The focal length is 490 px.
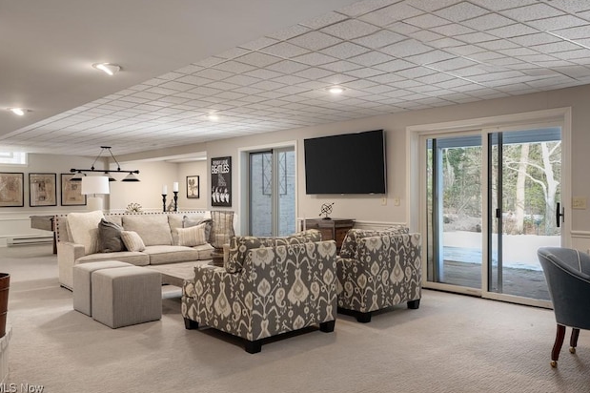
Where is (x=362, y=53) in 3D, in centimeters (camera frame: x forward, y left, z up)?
(378, -52, 110)

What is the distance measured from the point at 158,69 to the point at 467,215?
4.24m

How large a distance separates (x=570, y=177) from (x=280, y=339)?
3.35 metres

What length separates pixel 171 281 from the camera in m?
5.06

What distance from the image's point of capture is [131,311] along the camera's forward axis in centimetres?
452

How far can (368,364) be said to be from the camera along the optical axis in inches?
138

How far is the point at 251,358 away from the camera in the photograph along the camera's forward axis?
3.65 metres

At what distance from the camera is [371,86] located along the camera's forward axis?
4882 millimetres

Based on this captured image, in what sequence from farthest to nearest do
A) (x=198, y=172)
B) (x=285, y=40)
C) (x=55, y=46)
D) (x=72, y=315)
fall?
(x=198, y=172) > (x=72, y=315) > (x=285, y=40) > (x=55, y=46)

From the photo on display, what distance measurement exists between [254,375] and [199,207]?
9907 mm

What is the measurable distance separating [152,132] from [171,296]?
11.2 feet

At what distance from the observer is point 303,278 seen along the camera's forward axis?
406 cm

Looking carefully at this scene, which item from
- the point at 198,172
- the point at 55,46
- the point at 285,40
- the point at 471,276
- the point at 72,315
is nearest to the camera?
the point at 55,46

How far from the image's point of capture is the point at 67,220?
634cm

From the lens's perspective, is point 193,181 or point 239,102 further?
point 193,181

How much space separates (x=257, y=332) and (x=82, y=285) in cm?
223

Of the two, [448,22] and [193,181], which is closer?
[448,22]

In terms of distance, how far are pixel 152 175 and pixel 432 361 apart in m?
11.4

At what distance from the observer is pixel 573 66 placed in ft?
13.7

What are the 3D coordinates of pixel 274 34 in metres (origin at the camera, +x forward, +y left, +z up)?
(3.30, 0.14, 1.09)

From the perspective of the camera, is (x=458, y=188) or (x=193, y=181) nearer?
(x=458, y=188)

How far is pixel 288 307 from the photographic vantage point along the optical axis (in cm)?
394

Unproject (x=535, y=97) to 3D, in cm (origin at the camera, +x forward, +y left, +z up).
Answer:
(523, -258, 106)
